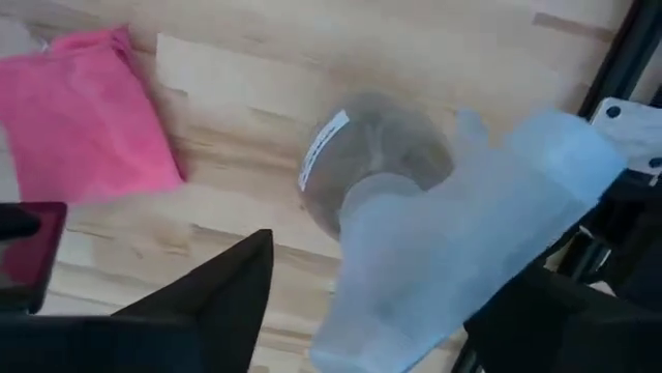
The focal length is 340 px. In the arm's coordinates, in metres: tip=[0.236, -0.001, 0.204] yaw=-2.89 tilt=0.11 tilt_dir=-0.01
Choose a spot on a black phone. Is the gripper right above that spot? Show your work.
Black phone: at (31, 221)
Where the gripper would land: (365, 133)
Offset right in the image ≈ -0.262 m
Offset up in the image ≈ -0.060 m
Image right, in the arm's axes = (cos(yaw), sin(yaw)) = (cos(-2.89), sin(-2.89)) = (-0.969, -0.249)
Image up, in the arm's axes = (-sin(yaw), cos(yaw)) = (0.249, -0.969)
Move = offset right * image right + offset up * image up = -0.262 * (-0.969, -0.249) + (-0.060) * (0.249, -0.969) = (0.239, 0.123) m
New position = tip + move = (0.236, -0.001) + (0.239, 0.123) = (0.475, 0.122) m
Distance to move = sqrt(0.239^2 + 0.123^2) = 0.269 m
Lined up (within 0.02 m)? 0.269 >= 0.02, so no
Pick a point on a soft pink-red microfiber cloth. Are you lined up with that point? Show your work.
Soft pink-red microfiber cloth: at (90, 151)
Where the gripper would land: (365, 133)
Offset right in the image ≈ -0.260 m
Offset up in the image ≈ -0.019 m
Image right, in the arm's axes = (cos(yaw), sin(yaw)) = (cos(-2.89), sin(-2.89)) = (-0.969, -0.249)
Image up, in the arm's axes = (-sin(yaw), cos(yaw)) = (0.249, -0.969)
Move = offset right * image right + offset up * image up = -0.260 * (-0.969, -0.249) + (-0.019) * (0.249, -0.969) = (0.247, 0.083) m
New position = tip + move = (0.236, -0.001) + (0.247, 0.083) = (0.483, 0.082) m
Distance to move = sqrt(0.247^2 + 0.083^2) = 0.261 m
Lined up (within 0.02 m)? 0.261 >= 0.02, so no
